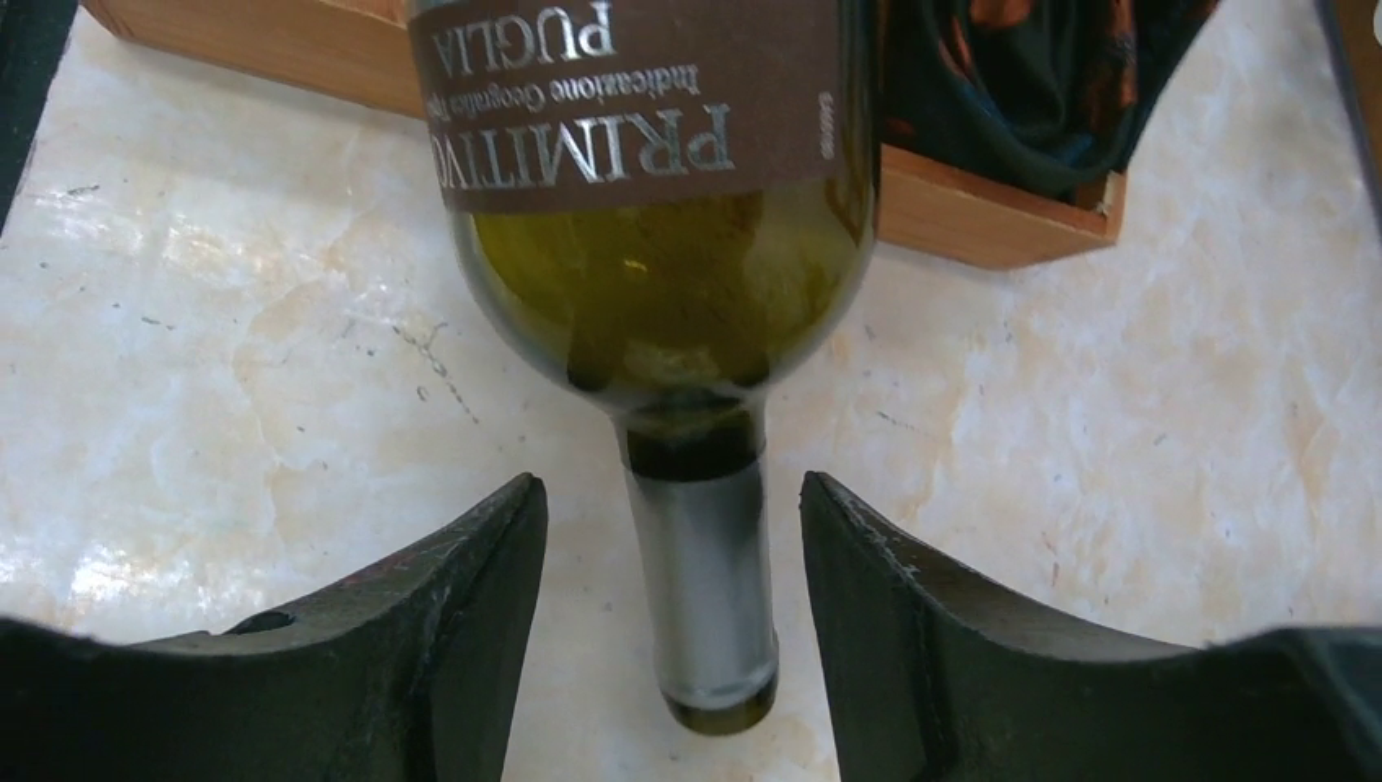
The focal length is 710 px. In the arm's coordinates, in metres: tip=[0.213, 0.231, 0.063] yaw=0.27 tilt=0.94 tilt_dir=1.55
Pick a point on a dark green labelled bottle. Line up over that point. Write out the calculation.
Dark green labelled bottle: at (649, 126)
Where the gripper would land: (672, 492)
Offset right in the picture ≈ -0.024 m
Offset up in the picture ≈ 0.054 m
Picture right, in the arm's axes = (cos(yaw), sin(yaw)) = (cos(0.27), sin(0.27)) = (0.964, 0.267)
Picture up, in the arm's axes = (-sin(yaw), cos(yaw)) = (-0.267, 0.964)
Move = offset right · picture right + offset up · picture up = -0.024 · (0.964, 0.267) + 0.054 · (-0.267, 0.964) = (-0.038, 0.046) m
New position = tip + move = (0.213, 0.231) + (-0.038, 0.046) = (0.175, 0.277) m
Distance to move = √((-0.038)² + 0.046²) = 0.060 m
Already lined up (within 0.02 m)? 0.060 ≥ 0.02, so no
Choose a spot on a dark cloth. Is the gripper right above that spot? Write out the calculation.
Dark cloth: at (1024, 82)
Where the gripper would land: (672, 492)
Offset right in the picture ≈ 0.102 m
Offset up in the picture ≈ 0.108 m
Picture right, in the arm's axes = (cos(yaw), sin(yaw)) = (cos(0.27), sin(0.27)) = (0.964, 0.267)
Picture up, in the arm's axes = (-sin(yaw), cos(yaw)) = (-0.267, 0.964)
Move = offset right · picture right + offset up · picture up = 0.102 · (0.964, 0.267) + 0.108 · (-0.267, 0.964) = (0.069, 0.131) m
New position = tip + move = (0.213, 0.231) + (0.069, 0.131) = (0.282, 0.362) m
Distance to move = √(0.069² + 0.131²) = 0.148 m
Lined up (within 0.02 m)? 0.148 ≥ 0.02, so no
